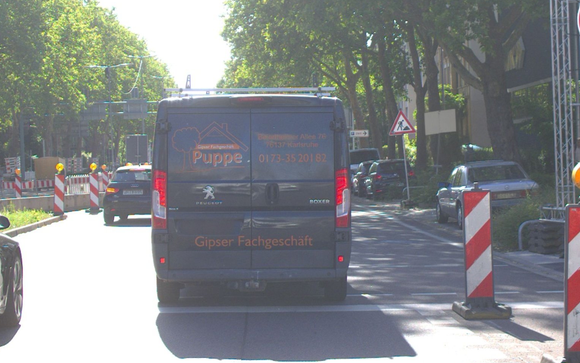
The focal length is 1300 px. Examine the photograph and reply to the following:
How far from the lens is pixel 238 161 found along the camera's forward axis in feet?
41.4

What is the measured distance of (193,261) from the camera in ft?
41.4

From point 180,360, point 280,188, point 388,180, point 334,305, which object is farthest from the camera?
point 388,180

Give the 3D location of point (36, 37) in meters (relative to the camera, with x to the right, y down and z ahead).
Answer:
(-14.36, -8.10, 73.41)

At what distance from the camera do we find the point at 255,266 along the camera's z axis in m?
12.6

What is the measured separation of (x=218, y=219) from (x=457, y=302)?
277cm

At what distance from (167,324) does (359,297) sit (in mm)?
2831

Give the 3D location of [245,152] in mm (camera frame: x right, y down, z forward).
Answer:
(-431, -278, 12629)

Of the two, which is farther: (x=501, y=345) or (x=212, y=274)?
(x=212, y=274)

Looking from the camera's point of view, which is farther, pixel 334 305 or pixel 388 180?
pixel 388 180

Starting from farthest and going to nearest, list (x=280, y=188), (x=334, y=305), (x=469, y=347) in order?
(x=334, y=305), (x=280, y=188), (x=469, y=347)

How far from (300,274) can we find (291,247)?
288mm

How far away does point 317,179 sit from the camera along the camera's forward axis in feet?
41.4

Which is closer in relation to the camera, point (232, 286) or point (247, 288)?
point (247, 288)

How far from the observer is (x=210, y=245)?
41.3 feet

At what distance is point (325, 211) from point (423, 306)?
4.98 ft

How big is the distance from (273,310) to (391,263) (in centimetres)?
596

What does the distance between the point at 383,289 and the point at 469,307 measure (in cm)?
255

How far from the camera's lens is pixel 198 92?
13.7 meters

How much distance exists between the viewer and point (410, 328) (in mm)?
11730

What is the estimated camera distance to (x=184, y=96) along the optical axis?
1256 cm

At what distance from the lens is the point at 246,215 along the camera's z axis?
12.6 metres

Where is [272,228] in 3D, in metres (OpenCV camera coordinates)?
(-0.17, 0.45, 12.59)
